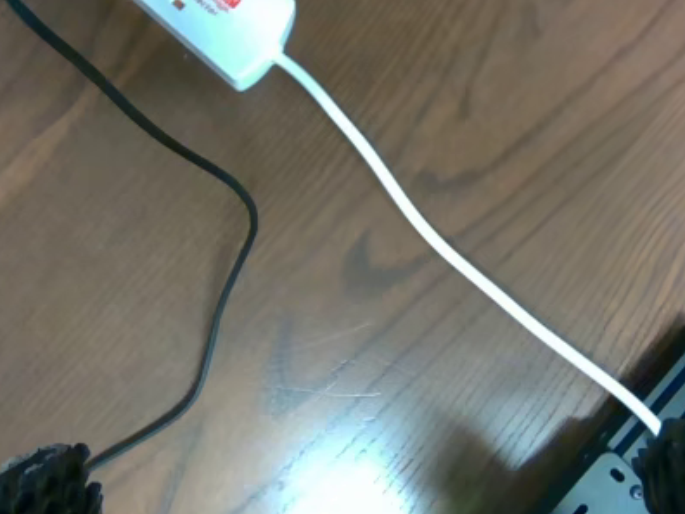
Question: Give the lateral move that would center the gripper on the narrow white plastic power strip at (282, 61).
Answer: Should be 0.044 m to the left.

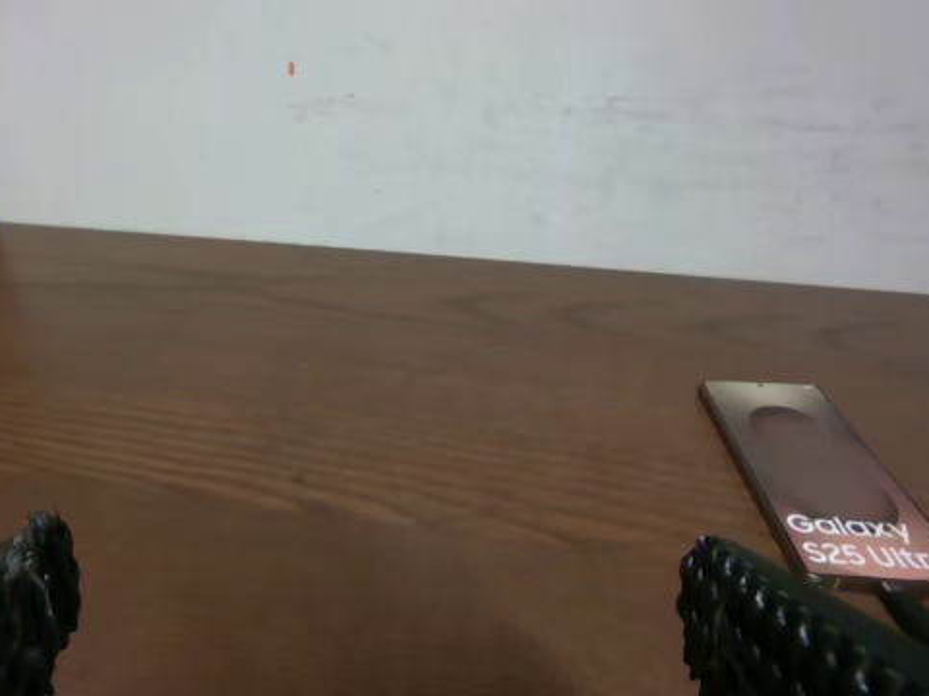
Question: Give the lateral move that would center the gripper on the phone.
Answer: Should be 0.230 m to the right.

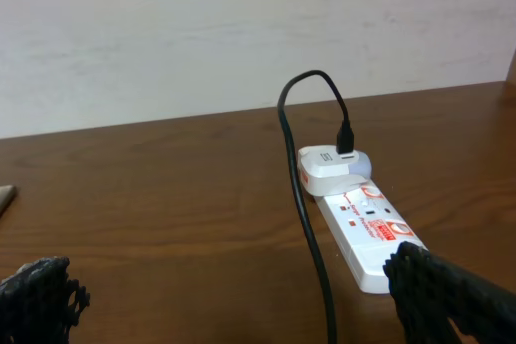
Question: Give the lateral move that would center the gripper on the black plug at (345, 134).
Answer: Should be 0.128 m to the right.

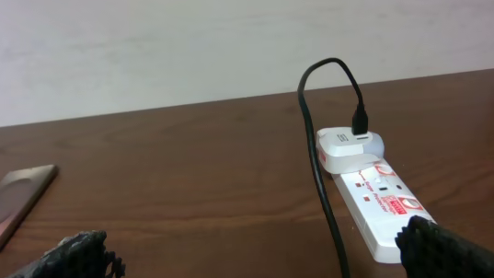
Question: Give the lateral move that would center the gripper on the black plug at (360, 117).
Answer: Should be 0.128 m to the right.

